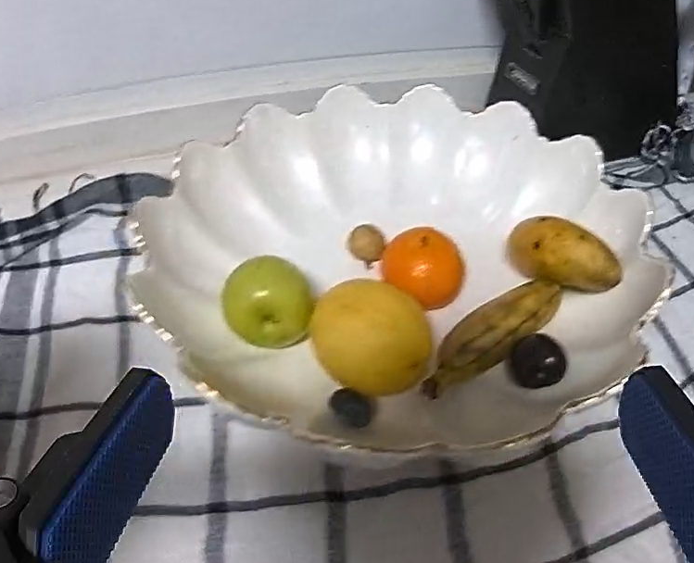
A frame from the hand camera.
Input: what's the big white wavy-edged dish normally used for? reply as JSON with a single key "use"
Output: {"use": "holding or serving food"}
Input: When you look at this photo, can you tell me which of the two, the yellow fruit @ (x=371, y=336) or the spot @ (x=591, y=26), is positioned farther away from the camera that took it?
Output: the spot @ (x=591, y=26)
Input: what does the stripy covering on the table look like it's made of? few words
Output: woven fabric
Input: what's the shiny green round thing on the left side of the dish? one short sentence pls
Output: It looks like a green apple.
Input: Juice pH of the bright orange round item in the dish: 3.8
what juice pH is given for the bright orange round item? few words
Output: pH 3.8
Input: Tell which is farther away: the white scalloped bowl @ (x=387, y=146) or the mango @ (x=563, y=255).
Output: the white scalloped bowl
